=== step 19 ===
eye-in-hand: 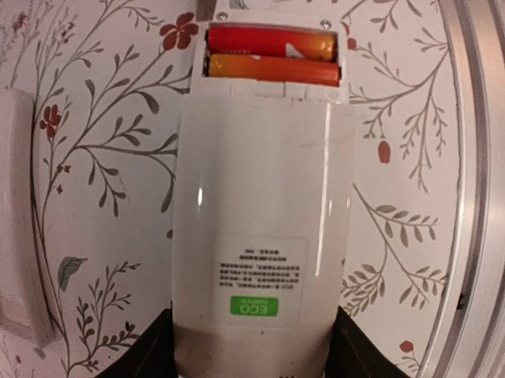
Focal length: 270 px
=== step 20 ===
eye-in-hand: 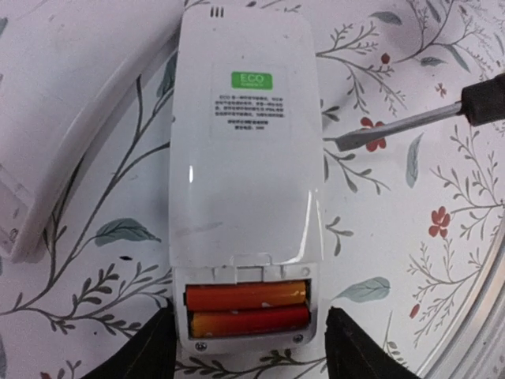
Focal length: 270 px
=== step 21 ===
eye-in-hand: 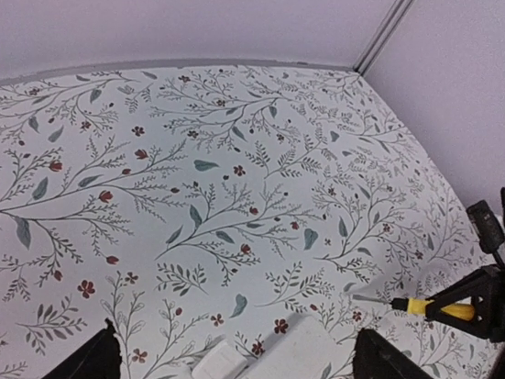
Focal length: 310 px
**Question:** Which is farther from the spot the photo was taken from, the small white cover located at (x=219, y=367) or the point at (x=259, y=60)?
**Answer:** the point at (x=259, y=60)

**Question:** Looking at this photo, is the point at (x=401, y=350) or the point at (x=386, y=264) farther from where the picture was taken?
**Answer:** the point at (x=386, y=264)

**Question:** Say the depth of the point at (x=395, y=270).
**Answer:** about 16.0 inches

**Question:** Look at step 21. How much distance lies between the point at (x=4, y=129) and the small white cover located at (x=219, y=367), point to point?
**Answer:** about 14.8 inches

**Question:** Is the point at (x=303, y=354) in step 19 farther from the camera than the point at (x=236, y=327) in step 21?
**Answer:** no

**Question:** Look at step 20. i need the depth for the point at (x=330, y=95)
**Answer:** about 4.5 inches

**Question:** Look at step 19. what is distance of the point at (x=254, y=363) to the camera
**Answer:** about 3.0 inches

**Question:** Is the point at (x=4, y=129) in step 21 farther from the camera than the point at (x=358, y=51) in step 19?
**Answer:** yes

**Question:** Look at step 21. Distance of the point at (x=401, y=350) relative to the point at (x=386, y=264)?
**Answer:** about 4.9 inches

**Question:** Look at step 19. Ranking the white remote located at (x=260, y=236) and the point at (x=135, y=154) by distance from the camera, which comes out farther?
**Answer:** the point at (x=135, y=154)

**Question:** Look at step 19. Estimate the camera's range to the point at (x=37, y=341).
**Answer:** about 3.5 inches

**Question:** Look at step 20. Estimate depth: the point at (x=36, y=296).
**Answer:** about 3.4 inches

